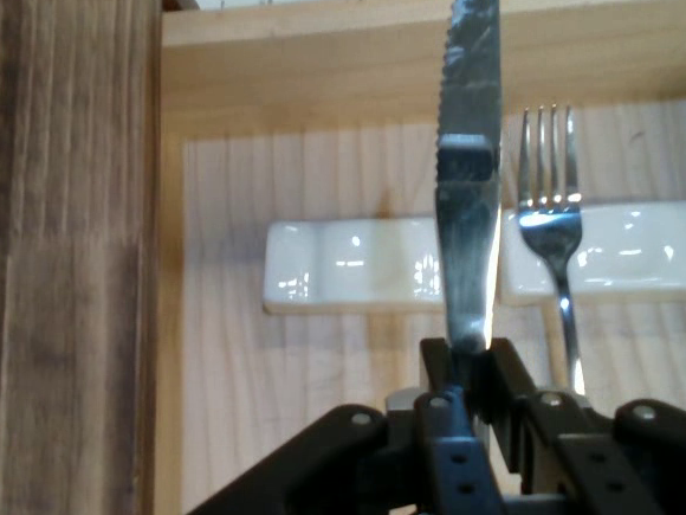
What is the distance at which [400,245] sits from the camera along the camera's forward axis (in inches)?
12.81

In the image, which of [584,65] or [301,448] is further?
[584,65]

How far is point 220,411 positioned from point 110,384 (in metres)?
0.108

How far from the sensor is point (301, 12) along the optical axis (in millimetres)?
287

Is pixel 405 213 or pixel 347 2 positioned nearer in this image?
pixel 347 2

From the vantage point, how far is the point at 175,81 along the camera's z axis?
31.7 cm

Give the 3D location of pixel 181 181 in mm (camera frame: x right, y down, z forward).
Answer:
(-83, -39, 369)

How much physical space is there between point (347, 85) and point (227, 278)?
11.1 cm

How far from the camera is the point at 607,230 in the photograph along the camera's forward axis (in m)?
0.317

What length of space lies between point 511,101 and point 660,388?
147 mm

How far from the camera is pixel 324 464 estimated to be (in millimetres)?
120

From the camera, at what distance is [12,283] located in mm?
251

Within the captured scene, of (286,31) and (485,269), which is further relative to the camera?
(286,31)

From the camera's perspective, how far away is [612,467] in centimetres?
10.7

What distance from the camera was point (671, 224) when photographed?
0.315m

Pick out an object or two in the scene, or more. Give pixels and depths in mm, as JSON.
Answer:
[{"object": "knife", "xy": [468, 149], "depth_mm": 161}, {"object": "fork", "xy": [547, 227], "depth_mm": 319}]

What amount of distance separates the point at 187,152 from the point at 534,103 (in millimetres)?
176

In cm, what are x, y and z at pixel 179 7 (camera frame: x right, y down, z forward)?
(-7.0, -10.7, 30.7)
